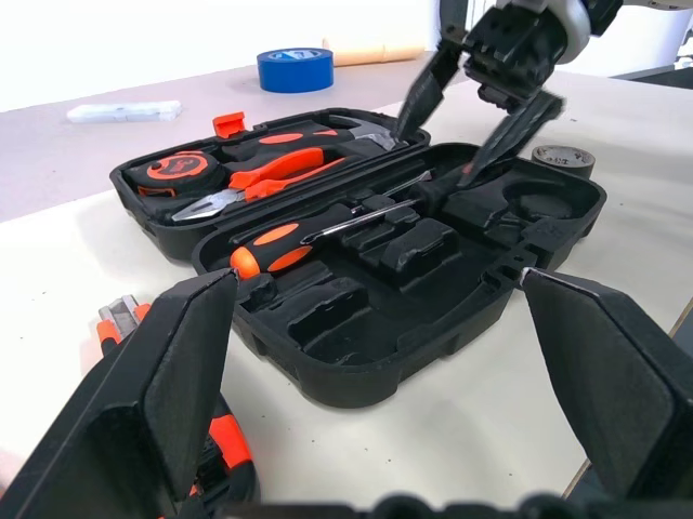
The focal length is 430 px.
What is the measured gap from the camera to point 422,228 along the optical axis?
0.836ft

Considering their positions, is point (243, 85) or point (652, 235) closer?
point (652, 235)

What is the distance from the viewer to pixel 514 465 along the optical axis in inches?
6.22

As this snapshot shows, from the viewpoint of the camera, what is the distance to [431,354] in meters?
0.19

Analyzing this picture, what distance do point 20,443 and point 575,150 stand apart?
427 millimetres

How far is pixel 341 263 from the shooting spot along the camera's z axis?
0.25m

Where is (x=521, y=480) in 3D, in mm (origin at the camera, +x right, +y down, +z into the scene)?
(63, 79, 154)

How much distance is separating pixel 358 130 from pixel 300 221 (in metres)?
0.17

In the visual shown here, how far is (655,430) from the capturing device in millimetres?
61

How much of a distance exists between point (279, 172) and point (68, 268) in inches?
6.14

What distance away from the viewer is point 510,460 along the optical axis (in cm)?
16.0

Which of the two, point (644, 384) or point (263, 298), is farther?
point (263, 298)

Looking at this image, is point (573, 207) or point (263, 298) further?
point (573, 207)

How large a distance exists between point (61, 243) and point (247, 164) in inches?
5.59

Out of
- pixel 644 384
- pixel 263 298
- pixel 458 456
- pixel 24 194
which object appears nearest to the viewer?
pixel 644 384

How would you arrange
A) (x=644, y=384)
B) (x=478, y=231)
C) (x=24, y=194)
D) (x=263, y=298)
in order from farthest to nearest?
(x=24, y=194), (x=478, y=231), (x=263, y=298), (x=644, y=384)

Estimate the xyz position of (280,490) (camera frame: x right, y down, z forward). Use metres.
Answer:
(-0.023, 0.082, 0.152)

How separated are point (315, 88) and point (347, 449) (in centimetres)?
57.1

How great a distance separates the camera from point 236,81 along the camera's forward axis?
69.0cm

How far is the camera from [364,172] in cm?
30.7

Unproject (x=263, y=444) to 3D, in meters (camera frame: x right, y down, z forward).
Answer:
(-0.032, 0.072, 0.167)

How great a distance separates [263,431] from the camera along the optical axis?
0.17m

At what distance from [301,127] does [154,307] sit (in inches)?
14.22
